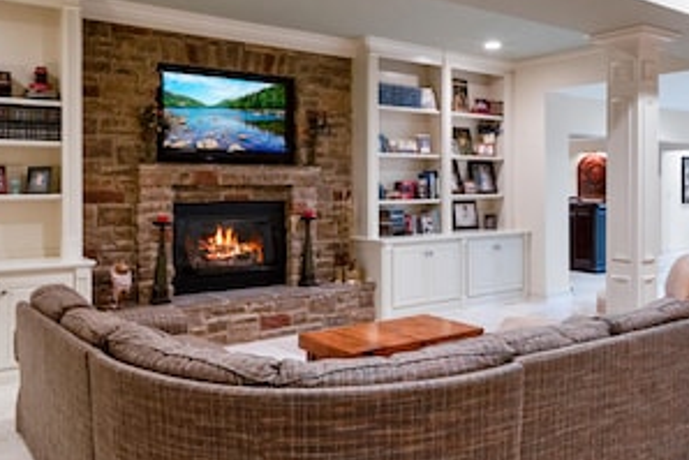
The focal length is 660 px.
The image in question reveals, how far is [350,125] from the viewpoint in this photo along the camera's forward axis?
6.48 m

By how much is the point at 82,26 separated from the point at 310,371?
4.04 m

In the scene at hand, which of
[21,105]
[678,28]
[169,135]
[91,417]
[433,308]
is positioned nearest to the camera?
[91,417]

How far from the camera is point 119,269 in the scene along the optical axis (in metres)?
5.17

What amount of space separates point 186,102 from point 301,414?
4.12 meters

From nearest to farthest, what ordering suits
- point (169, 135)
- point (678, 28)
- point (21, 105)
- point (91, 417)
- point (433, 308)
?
point (91, 417)
point (678, 28)
point (21, 105)
point (169, 135)
point (433, 308)

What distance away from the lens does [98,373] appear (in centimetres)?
240

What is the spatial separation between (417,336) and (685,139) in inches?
317

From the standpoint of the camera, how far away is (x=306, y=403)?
1968mm

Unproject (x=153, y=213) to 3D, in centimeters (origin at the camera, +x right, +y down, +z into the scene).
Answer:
(-149, -14, 547)

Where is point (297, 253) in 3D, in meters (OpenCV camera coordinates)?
(-0.41, 0.20, 6.19)

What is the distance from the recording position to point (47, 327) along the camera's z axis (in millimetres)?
2994

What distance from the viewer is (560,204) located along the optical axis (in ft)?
24.4

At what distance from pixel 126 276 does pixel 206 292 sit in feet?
2.53

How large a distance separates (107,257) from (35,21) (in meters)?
1.80

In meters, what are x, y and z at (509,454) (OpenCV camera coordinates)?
(0.55, 0.74, 2.18)

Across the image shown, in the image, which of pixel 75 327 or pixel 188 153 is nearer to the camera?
pixel 75 327

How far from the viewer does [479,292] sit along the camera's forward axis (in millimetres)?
6965

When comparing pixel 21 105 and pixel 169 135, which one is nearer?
pixel 21 105

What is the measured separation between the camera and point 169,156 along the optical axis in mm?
5548

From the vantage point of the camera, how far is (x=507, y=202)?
7490mm

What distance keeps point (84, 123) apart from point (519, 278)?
4.68 m

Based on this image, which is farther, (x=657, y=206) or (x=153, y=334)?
(x=657, y=206)
